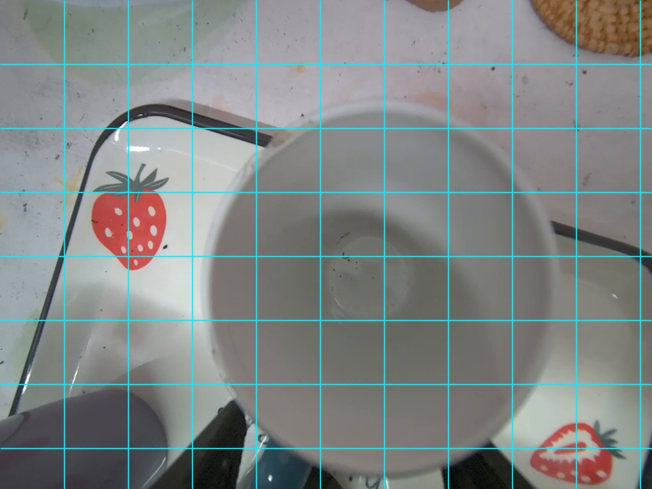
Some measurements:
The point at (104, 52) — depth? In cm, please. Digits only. 21
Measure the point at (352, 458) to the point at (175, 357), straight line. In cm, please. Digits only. 16
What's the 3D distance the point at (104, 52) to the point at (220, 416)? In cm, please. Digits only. 25
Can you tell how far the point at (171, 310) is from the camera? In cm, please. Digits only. 18
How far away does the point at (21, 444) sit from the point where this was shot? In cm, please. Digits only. 12
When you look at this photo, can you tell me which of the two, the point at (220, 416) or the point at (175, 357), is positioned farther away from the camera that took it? point at (175, 357)
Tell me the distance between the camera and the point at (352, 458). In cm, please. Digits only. 6
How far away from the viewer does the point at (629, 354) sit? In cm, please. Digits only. 14
